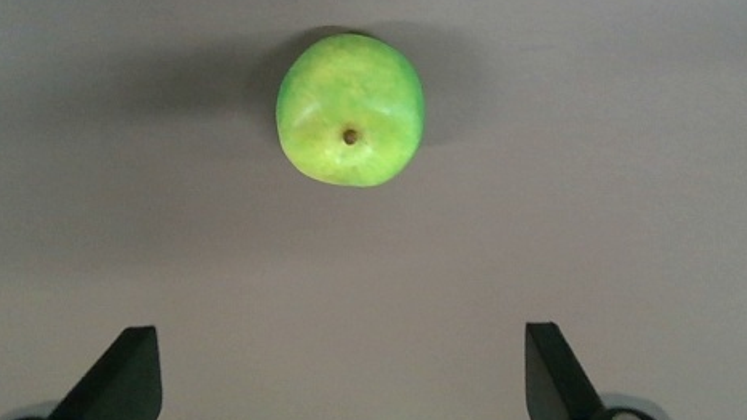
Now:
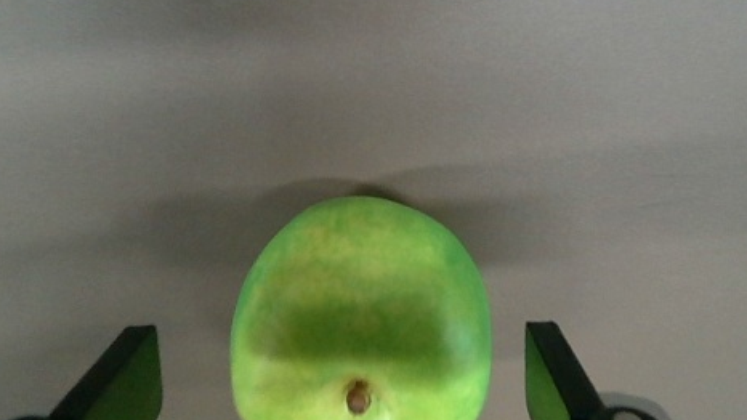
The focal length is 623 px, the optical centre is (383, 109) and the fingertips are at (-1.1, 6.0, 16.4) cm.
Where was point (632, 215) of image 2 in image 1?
[517, 52]
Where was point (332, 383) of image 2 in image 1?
[337, 126]
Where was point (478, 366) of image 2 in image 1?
[416, 122]
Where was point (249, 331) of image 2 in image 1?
[291, 100]
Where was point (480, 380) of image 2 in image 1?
[416, 128]
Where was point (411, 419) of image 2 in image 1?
[378, 147]
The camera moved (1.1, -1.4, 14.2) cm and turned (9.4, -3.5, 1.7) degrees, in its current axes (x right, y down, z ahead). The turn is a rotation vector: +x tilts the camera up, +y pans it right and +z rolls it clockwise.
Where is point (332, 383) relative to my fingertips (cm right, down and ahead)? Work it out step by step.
Same point in image 1: (337, 126)
Lens distortion: small
Without the rotation = (337, 126) rotated by (-9.4, 3.5, -1.7) degrees = (377, 230)
Shift in y = 230 − 383 = -153 px
Pixels from centre = 230 − 109 = 121 px
Depth = (focal length × move down − pixels from centre × move ahead) / shift = (623 × (-1.4) − 121 × 14.2) / (-153) = (-872.2 − 1718.2) / (-153) = -2590.4 / (-153) = 16.9 cm
Right of the camera = (x − centre x) × depth / focal length = (332 − 383) × 16.9 / 623 = -1.4 cm
Down from the camera = (y − centre y) × depth / focal length = (383 − 109) × 16.9 / 623 = 7.4 cm
From the fingertips = (right, down, depth) − fingertips = (-1.4, 7.4, 16.9) − (-1.1, 6.0, 16.4) = (-0.3, 1.4, 0.5) cm
Between the fingers? maybe
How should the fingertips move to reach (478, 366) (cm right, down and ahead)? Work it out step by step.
Same point in image 1: (416, 122)
Lens distortion: small
Without the rotation = (416, 122) rotated by (-9.4, 3.5, -1.7) degrees = (457, 224)
Shift in y = 224 − 366 = -142 px
Pixels from centre = 224 − 109 = 115 px
Depth = (focal length × move down − pixels from centre × move ahead) / shift = (623 × (-1.4) − 115 × 14.2) / (-142) = (-872.2 − 1633) / (-142) = -2505.2 / (-142) = 17.6 cm
Right of the camera = (x − centre x) × depth / focal length = (478 − 383) × 17.6 / 623 = 2.7 cm
Down from the camera = (y − centre y) × depth / focal length = (366 − 109) × 17.6 / 623 = 7.3 cm
From the fingertips = (right, down, depth) − fingertips = (2.7, 7.3, 17.6) − (-1.1, 6.0, 16.4) = (3.8, 1.3, 1.2) cm
Between the fingers? maybe
